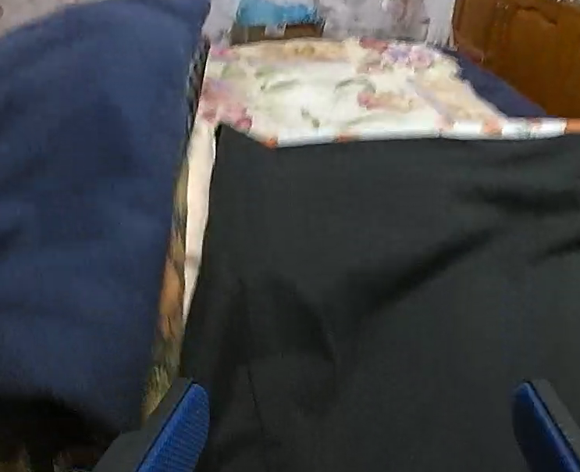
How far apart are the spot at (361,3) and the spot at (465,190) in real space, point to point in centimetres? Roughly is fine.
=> 184 centimeters
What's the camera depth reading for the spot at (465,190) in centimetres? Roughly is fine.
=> 27 centimeters
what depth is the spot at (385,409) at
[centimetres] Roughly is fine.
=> 16 centimeters
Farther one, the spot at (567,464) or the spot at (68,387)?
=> the spot at (68,387)
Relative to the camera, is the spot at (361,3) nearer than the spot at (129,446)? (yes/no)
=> no
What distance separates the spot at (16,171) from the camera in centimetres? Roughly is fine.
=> 14 centimeters
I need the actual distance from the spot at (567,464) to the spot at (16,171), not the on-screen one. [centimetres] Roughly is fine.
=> 17 centimeters
